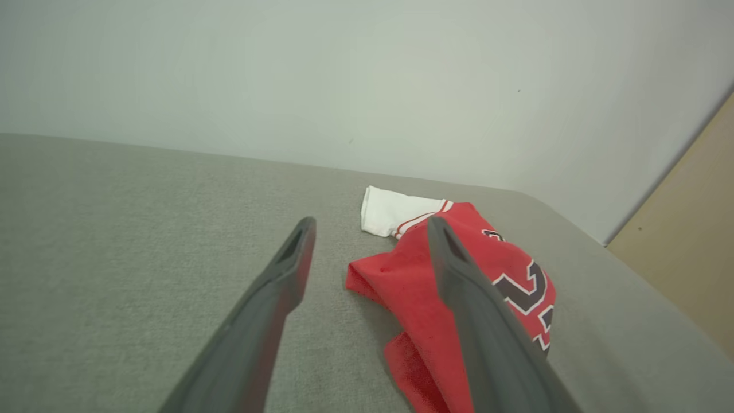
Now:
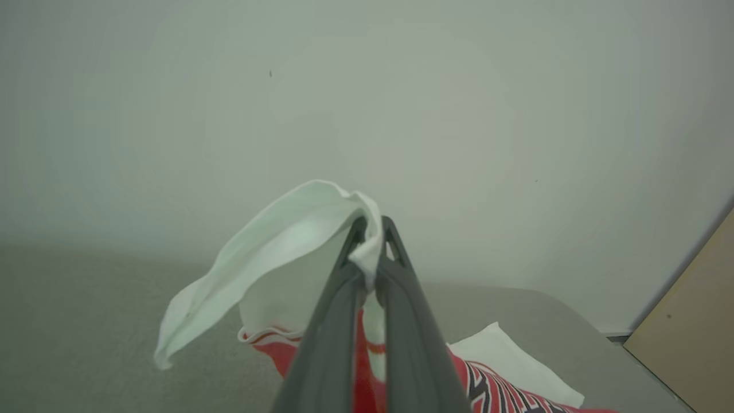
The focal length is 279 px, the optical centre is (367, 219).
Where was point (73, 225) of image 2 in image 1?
[105, 137]
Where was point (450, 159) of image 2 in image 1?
[438, 57]
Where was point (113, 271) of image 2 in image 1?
[159, 151]
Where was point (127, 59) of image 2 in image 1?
out of view
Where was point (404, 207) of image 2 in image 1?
[398, 107]
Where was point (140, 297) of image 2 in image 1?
[187, 165]
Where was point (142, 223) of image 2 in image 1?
[165, 132]
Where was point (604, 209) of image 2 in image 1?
[586, 107]
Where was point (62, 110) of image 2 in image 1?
[81, 24]
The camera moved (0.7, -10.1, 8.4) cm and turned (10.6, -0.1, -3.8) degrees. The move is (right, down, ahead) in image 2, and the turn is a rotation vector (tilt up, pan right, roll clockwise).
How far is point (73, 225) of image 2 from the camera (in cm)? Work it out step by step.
Match in image 1: (105, 137)
Lens distortion: too large to triangulate
Depth by eye ≈ 43.8 cm
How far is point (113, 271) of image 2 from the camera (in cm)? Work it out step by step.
Match in image 1: (159, 151)
Lens distortion: too large to triangulate
Depth by eye ≈ 30.4 cm
